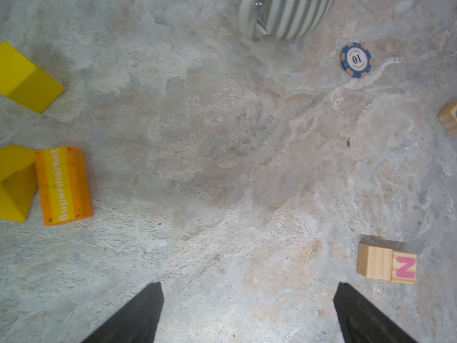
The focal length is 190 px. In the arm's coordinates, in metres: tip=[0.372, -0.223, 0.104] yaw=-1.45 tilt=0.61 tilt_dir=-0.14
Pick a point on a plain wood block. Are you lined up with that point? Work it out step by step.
Plain wood block: at (375, 257)
Spot straight below the gripper: (230, 250)
Offset right in the picture ≈ 0.150 m
Offset up in the picture ≈ -0.010 m
Picture right, in the arm's axes = (cos(yaw), sin(yaw)) = (cos(-1.45), sin(-1.45)) = (0.121, -0.993)
Picture up, in the arm's axes = (-sin(yaw), cos(yaw)) = (0.993, 0.121)
Move = offset right × picture right + offset up × picture up = 0.150 × (0.121, -0.993) + (-0.010) × (0.993, 0.121) = (0.008, -0.150) m
Target = tip + move = (0.372, -0.223) + (0.008, -0.150) = (0.380, -0.373) m
Distance to move = √(0.008² + (-0.150)²) = 0.150 m
Lined up (within 0.02 m)? 0.150 ≥ 0.02, so no
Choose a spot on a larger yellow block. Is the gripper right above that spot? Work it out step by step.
Larger yellow block: at (27, 92)
Spot straight below the gripper: (230, 250)
Offset right in the picture ≈ -0.163 m
Offset up in the picture ≈ 0.127 m
Picture right, in the arm's axes = (cos(yaw), sin(yaw)) = (cos(-1.45), sin(-1.45)) = (0.121, -0.993)
Picture up, in the arm's axes = (-sin(yaw), cos(yaw)) = (0.993, 0.121)
Move = offset right × picture right + offset up × picture up = -0.163 × (0.121, -0.993) + 0.127 × (0.993, 0.121) = (0.106, 0.177) m
Target = tip + move = (0.372, -0.223) + (0.106, 0.177) = (0.478, -0.046) m
Distance to move = √(0.106² + 0.177²) = 0.206 m
Lined up (within 0.02 m)? 0.206 ≥ 0.02, so no
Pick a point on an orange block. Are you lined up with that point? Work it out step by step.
Orange block: at (67, 205)
Spot straight below the gripper: (230, 250)
Offset right in the picture ≈ -0.134 m
Offset up in the picture ≈ 0.042 m
Picture right, in the arm's axes = (cos(yaw), sin(yaw)) = (cos(-1.45), sin(-1.45)) = (0.121, -0.993)
Picture up, in the arm's axes = (-sin(yaw), cos(yaw)) = (0.993, 0.121)
Move = offset right × picture right + offset up × picture up = -0.134 × (0.121, -0.993) + 0.042 × (0.993, 0.121) = (0.025, 0.138) m
Target = tip + move = (0.372, -0.223) + (0.025, 0.138) = (0.397, -0.085) m
Distance to move = √(0.025² + 0.138²) = 0.140 m
Lined up (within 0.02 m)? 0.140 ≥ 0.02, so no
